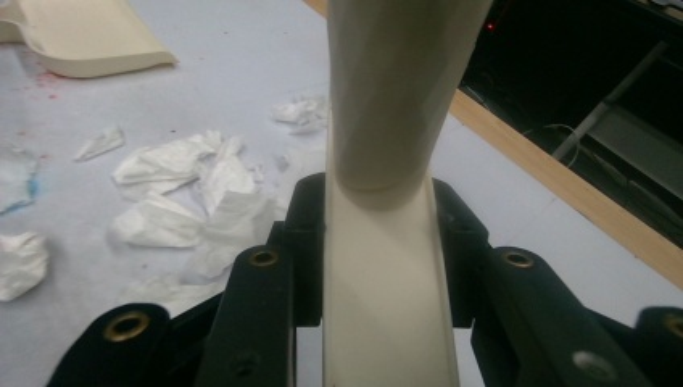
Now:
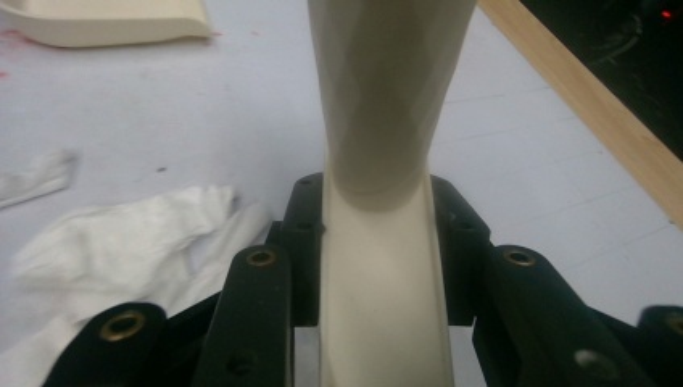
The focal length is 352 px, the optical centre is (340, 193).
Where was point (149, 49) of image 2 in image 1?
[137, 74]
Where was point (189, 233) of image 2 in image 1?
[200, 157]
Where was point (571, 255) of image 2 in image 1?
hidden
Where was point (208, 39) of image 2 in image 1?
[173, 64]
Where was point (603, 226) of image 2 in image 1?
hidden
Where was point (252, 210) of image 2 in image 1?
[231, 143]
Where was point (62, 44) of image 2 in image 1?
[84, 76]
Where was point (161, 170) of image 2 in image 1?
[173, 132]
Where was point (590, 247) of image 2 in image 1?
hidden
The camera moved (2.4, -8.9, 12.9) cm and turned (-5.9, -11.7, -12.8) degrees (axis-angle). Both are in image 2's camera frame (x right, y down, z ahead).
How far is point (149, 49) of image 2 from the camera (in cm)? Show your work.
Match in image 1: (137, 74)
Lens distortion: small
Corrected for the turn = (137, 74) rotated by (5.9, 11.7, 12.8) degrees = (250, 11)
Parallax in x = 250 - 149 = 101 px
Pixels from centre = 250 - 340 = -90 px
Depth = (focal length · move right - pixels from centre · move ahead) / parallax = (352 · 2.4 - (-90) · 12.9) / 101 = (844.8 - (-1161)) / 101 = 2005.8 / 101 = 19.9 cm
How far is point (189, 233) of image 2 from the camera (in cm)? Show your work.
Match in image 1: (200, 157)
Lens distortion: small
Corrected for the turn = (200, 157) rotated by (5.9, 11.7, 12.8) degrees = (290, 102)
Parallax in y = 102 - 233 = -131 px
Pixels from centre = 102 - 193 = -91 px
Depth = (focal length · move down - pixels from centre · move ahead) / parallax = (352 · (-8.9) - (-91) · 12.9) / (-131) = (-3132.8 - (-1173.9)) / (-131) = -1958.9 / (-131) = 15.0 cm
